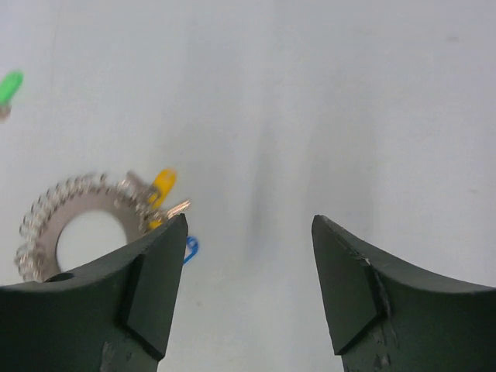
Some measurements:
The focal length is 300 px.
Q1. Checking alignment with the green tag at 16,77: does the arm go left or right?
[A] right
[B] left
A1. [B]

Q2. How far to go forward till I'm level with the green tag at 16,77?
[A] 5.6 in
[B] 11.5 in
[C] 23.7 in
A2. [B]

